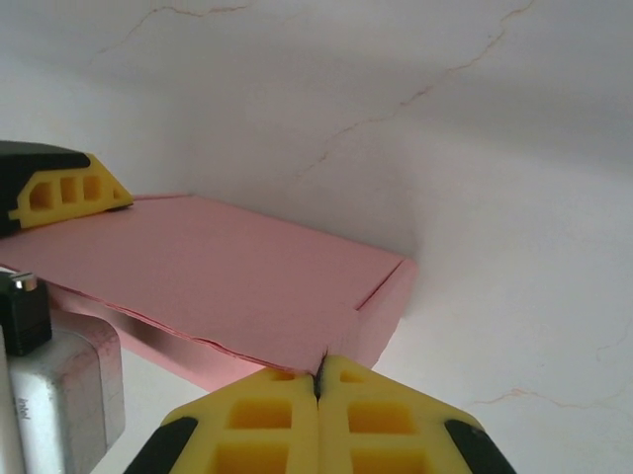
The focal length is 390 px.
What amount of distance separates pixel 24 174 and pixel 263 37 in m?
0.161

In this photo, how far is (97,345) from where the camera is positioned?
98 millimetres

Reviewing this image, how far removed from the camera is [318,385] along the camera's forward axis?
7.5 cm

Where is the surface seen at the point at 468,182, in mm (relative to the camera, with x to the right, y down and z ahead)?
(81, -29, 204)

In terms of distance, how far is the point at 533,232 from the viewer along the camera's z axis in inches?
7.68

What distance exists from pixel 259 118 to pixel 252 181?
1.51 inches

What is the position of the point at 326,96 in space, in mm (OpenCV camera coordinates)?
(7, -82, 225)

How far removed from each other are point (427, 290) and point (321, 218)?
7.2cm

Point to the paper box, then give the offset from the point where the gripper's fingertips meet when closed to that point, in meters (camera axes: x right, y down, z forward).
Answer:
(227, 286), offset (-0.027, -0.019, 0.023)

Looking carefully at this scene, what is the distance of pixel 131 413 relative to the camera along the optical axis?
0.918 feet

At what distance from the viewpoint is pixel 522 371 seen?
0.199 metres

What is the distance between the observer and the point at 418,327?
21.4 centimetres

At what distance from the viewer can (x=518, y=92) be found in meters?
0.195

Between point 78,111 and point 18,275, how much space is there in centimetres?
24.5

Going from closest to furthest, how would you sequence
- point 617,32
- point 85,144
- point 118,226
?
1. point 118,226
2. point 617,32
3. point 85,144

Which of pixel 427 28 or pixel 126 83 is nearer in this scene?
pixel 427 28

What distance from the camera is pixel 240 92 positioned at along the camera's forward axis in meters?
0.242

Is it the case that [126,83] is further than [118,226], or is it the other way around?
[126,83]
